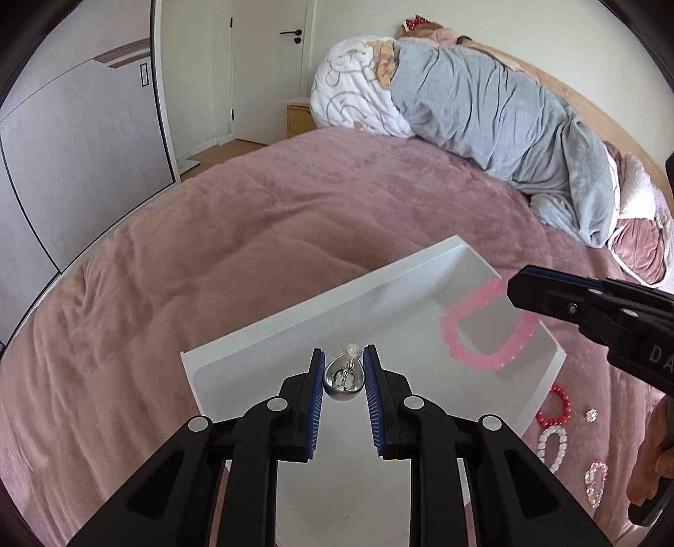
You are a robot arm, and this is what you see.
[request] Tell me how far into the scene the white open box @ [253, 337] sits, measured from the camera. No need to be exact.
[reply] Around 16 centimetres
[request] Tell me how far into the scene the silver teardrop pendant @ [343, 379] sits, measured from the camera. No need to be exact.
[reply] Around 11 centimetres
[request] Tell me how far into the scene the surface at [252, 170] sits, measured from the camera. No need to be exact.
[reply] Around 43 centimetres
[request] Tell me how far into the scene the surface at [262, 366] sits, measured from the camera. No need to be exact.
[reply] Around 19 centimetres
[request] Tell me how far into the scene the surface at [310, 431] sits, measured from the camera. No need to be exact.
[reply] Around 7 centimetres
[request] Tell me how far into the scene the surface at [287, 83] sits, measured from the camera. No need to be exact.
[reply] Around 138 centimetres
